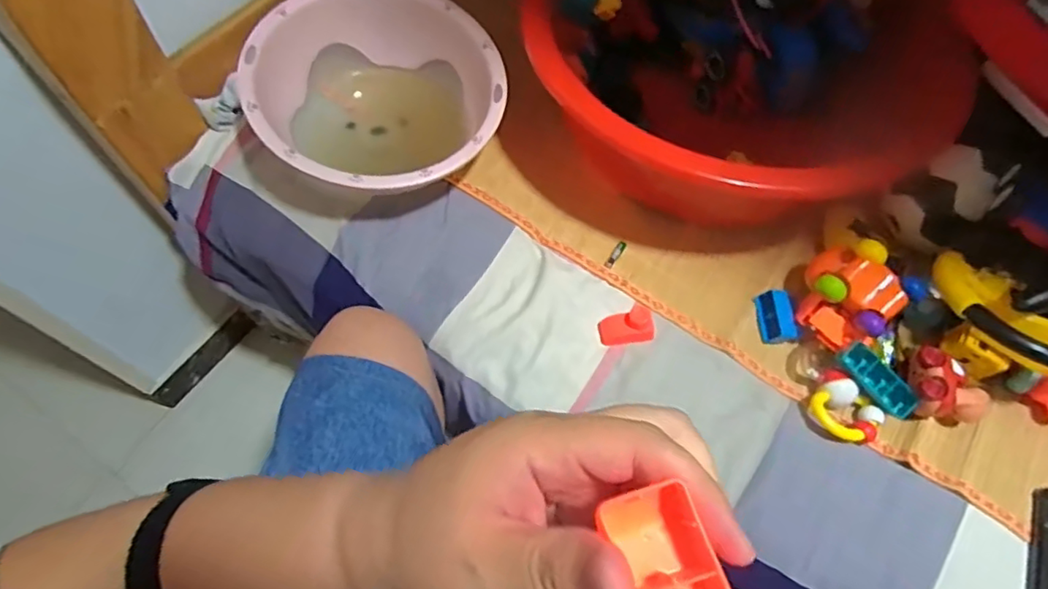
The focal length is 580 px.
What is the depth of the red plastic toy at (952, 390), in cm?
61.6
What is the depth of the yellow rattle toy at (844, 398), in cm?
61.9
